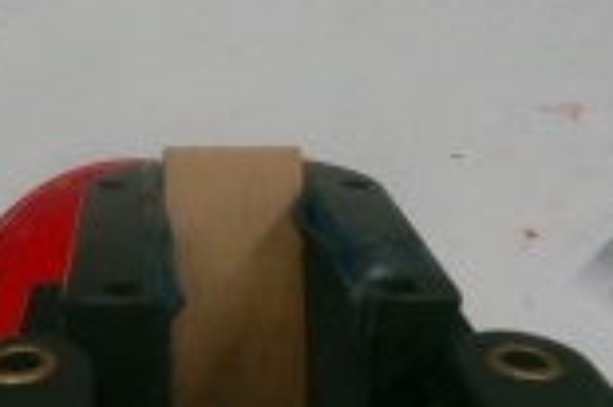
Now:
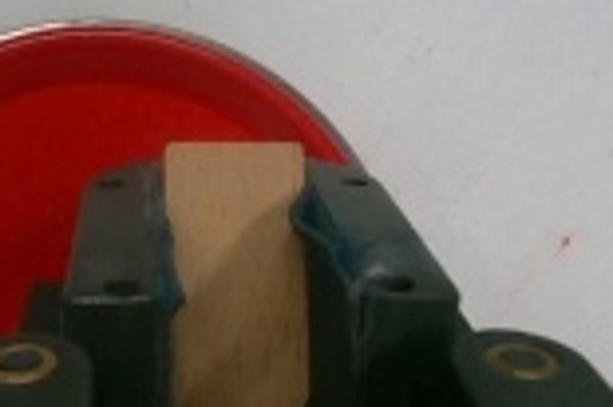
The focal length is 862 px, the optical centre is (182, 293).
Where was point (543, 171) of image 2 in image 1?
hidden
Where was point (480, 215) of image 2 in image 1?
hidden
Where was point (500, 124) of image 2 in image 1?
hidden
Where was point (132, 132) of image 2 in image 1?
hidden
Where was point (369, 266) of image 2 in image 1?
on the gripper
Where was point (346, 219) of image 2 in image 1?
on the gripper
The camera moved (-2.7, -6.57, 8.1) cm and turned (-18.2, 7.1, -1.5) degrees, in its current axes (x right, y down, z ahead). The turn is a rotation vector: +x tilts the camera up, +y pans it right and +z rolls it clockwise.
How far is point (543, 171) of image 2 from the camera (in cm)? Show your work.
Same point in image 1: hidden, so can't triangulate
Depth by eye ~ 13.3 cm
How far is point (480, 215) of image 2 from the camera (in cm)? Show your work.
Same point in image 1: hidden, so can't triangulate
Depth by eye ~ 13.1 cm
